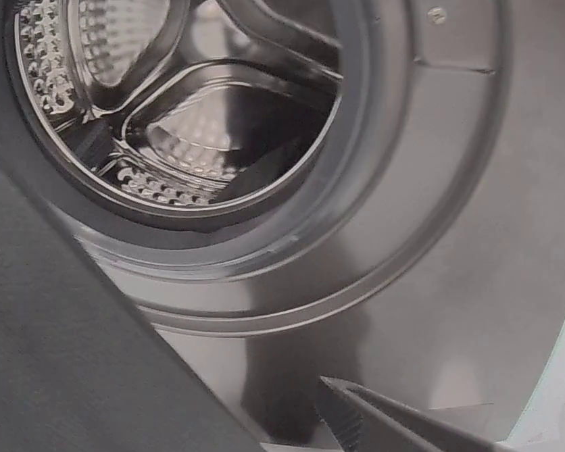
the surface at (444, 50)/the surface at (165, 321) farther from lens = surface at (165, 321)
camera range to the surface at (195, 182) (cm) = 54.9
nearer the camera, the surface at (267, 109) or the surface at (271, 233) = surface at (271, 233)
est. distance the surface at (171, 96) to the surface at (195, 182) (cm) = 14.0
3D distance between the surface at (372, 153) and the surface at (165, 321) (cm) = 23.9
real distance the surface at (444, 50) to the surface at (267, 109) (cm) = 34.2
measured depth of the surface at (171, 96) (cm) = 48.8
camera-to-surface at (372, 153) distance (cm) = 21.0
